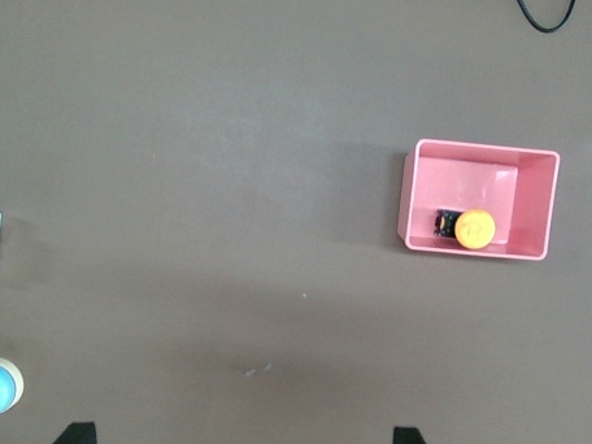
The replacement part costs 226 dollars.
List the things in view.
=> A pink bin with a round yellow object and a small dark object in it, a round blue and white object, a black cable, and two dark gripper tips are on or above a grey surface.
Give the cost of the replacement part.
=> 226 dollars
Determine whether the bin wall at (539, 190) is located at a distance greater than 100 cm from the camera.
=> no
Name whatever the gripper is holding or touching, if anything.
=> Nothing that can be seen
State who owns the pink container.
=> The photo can't show who owns the pink container.
